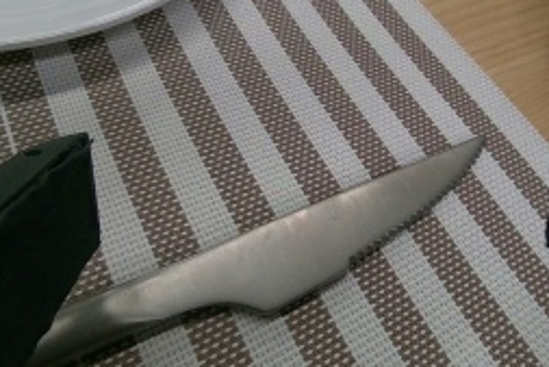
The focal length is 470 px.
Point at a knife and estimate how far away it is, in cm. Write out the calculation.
Pixel: (259, 270)
Endpoints: (245, 234), (276, 309)
Span in the image = √((276 − 245)² + (309 − 234)²) = 81 px
Physical span ≈ 2.0 cm
Distance from the camera = focal length × physical span / span in the image = 470 × 2.0 / 81 = 11.6 cm
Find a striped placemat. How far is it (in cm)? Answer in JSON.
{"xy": [287, 85], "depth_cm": 16.1}
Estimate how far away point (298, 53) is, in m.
0.170
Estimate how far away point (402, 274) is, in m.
0.131
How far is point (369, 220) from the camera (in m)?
0.134
